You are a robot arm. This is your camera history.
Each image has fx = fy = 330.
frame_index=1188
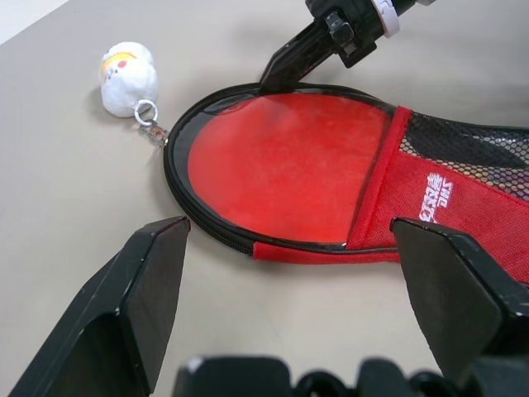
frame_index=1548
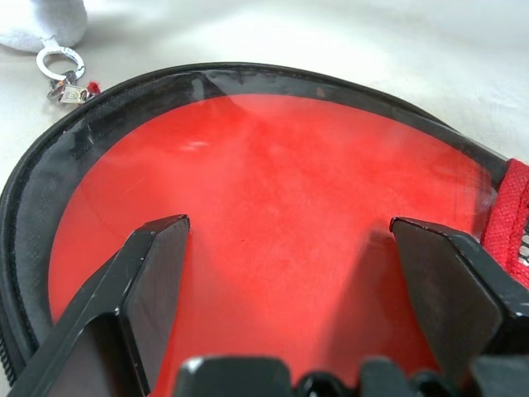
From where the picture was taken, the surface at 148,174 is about 118 millimetres away.
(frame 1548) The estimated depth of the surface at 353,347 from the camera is 89 millimetres.
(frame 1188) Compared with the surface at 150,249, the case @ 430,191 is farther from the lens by 152 millimetres.
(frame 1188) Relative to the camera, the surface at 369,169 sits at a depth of 239 millimetres.
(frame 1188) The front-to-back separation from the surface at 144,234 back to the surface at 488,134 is 174 millimetres.
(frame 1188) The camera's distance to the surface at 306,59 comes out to 265 millimetres.
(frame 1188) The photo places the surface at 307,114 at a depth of 270 millimetres.
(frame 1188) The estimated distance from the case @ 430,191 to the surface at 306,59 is 141 millimetres.
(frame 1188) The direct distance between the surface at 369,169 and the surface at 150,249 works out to 198 millimetres.
